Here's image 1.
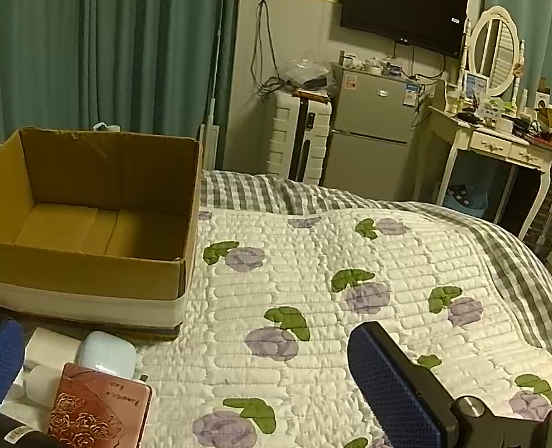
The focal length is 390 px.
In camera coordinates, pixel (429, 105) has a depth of 2.03 metres.
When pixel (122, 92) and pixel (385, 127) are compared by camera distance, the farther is pixel (122, 92).
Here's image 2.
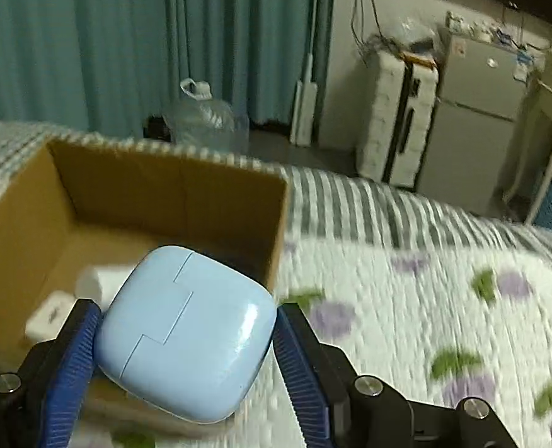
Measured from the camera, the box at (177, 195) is 0.33 metres away.
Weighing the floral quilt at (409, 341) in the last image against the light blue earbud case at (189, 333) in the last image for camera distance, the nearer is the light blue earbud case.
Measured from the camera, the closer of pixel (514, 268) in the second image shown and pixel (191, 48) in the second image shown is pixel (514, 268) in the second image shown.
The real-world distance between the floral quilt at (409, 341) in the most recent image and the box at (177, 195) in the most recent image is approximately 0.24 metres.
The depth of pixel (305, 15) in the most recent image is 1.86 metres.
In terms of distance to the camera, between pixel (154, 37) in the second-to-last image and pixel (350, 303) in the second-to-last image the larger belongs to pixel (154, 37) in the second-to-last image.
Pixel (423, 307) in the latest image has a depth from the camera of 0.34 metres.
